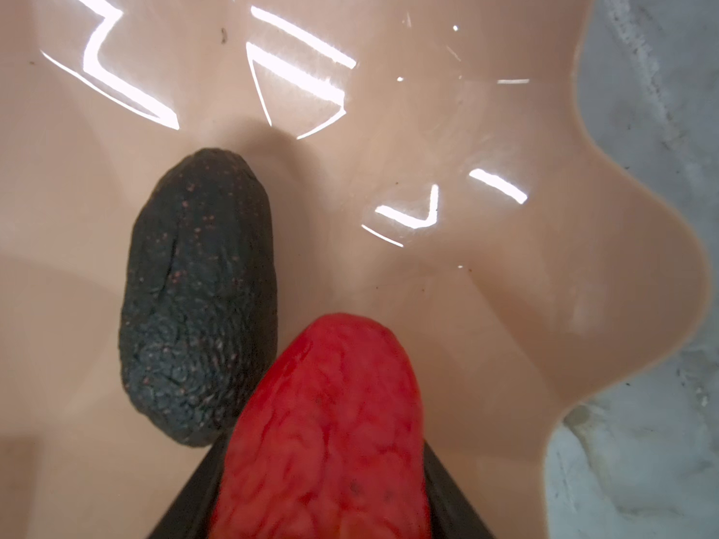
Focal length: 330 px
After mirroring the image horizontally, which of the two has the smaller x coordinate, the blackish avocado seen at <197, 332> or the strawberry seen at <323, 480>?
the strawberry
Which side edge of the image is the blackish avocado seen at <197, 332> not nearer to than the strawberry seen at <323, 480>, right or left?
right
